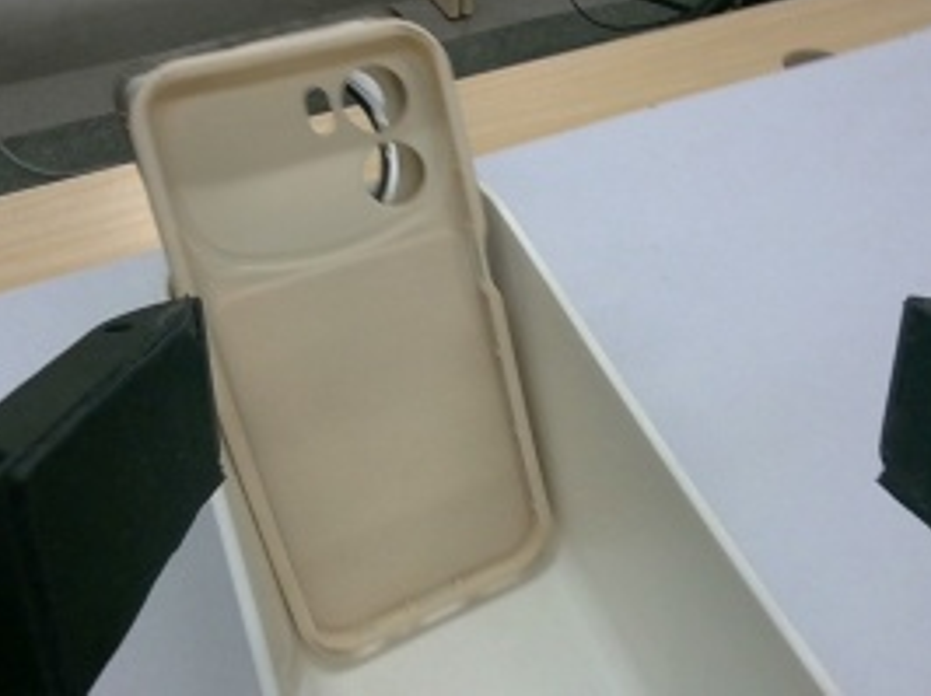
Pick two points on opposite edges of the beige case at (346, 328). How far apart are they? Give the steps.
Actual size ≈ 17.3 cm
Edge pixels: (274, 40), (420, 623)
Apparent size = √((420 − 274)² + (623 − 40)²) = 601 px
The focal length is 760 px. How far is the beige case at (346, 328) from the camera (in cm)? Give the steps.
Distance from the camera = focal length × actual size ÷ apparent size = 760 × 17.3 ÷ 601 = 21.9 cm
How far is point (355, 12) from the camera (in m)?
1.864
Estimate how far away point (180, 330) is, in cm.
8.6
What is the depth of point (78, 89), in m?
1.669
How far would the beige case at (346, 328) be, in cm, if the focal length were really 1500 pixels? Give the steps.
Distance from the camera = focal length × actual size ÷ apparent size = 1500 × 17.3 ÷ 601 = 43.2 cm
